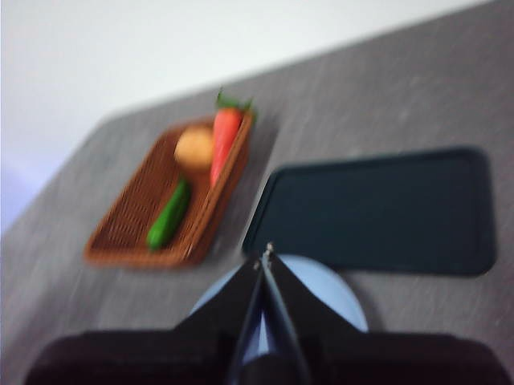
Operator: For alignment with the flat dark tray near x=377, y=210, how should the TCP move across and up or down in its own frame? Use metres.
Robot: right 0.128, down 0.094
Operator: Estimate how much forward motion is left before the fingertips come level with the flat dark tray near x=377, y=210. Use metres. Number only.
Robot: 0.253
